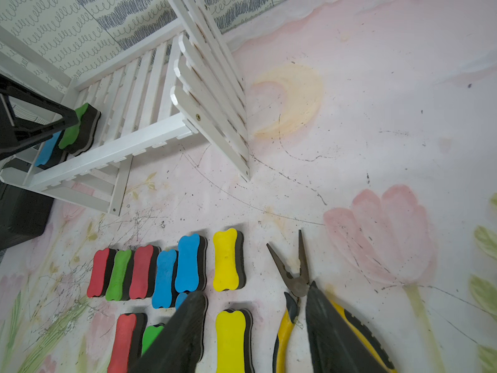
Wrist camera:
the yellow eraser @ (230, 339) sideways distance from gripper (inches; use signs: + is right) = -1.0
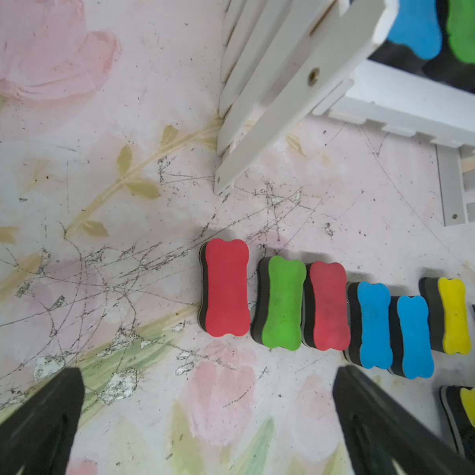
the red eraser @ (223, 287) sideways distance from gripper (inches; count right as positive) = 0.5
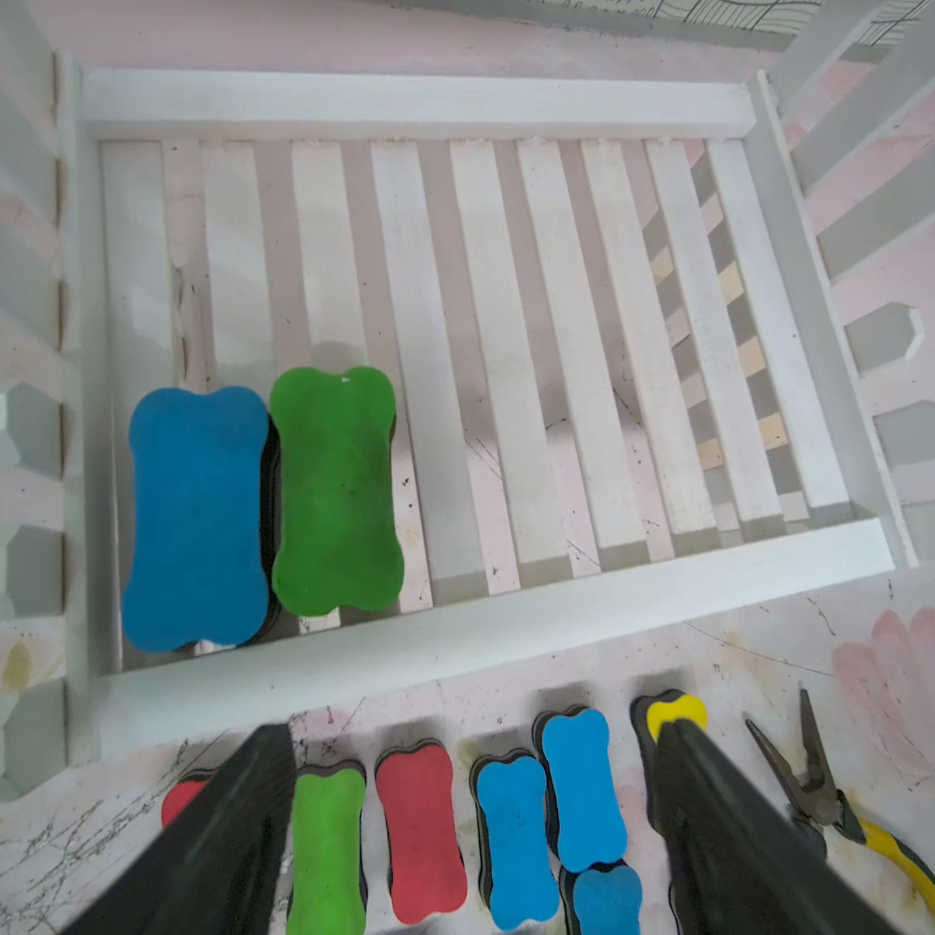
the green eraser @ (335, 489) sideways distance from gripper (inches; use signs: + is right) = -1.6
